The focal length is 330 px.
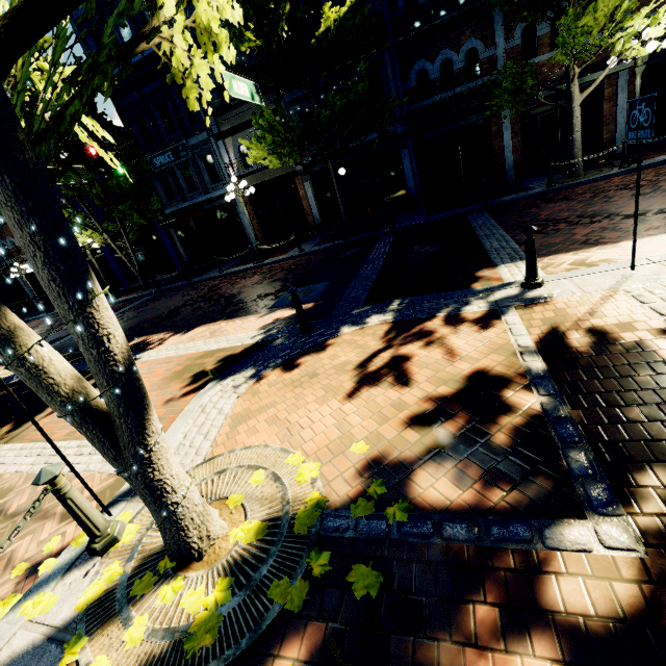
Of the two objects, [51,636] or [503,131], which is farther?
[503,131]

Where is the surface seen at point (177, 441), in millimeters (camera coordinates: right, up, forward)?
(-1855, -1297, 3971)

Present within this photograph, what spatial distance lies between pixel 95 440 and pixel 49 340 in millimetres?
15603

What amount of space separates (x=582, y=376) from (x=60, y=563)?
15.7ft

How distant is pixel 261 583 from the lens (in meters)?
2.15

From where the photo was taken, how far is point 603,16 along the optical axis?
9.02 meters

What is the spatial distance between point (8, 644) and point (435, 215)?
13.8 metres

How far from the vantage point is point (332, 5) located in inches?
536

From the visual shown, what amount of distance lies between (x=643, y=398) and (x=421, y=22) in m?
16.9

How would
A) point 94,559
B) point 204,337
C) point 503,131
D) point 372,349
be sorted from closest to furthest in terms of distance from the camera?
point 94,559
point 372,349
point 204,337
point 503,131

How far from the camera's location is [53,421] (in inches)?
233

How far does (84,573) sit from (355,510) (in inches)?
87.4

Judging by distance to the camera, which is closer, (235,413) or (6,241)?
(235,413)

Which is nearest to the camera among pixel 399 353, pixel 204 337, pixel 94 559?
pixel 94 559

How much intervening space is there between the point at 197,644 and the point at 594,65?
19.2 metres

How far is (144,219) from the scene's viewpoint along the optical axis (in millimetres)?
18594

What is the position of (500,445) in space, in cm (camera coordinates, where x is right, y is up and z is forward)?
(130, -88, 259)

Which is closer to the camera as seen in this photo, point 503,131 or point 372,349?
point 372,349

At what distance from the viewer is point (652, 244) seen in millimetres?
5305

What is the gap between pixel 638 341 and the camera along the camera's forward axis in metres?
3.20

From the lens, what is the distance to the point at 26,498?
405 centimetres

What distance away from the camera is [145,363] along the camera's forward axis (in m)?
7.38

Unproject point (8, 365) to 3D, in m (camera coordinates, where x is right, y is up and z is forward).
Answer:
(-1.82, -0.18, 1.87)
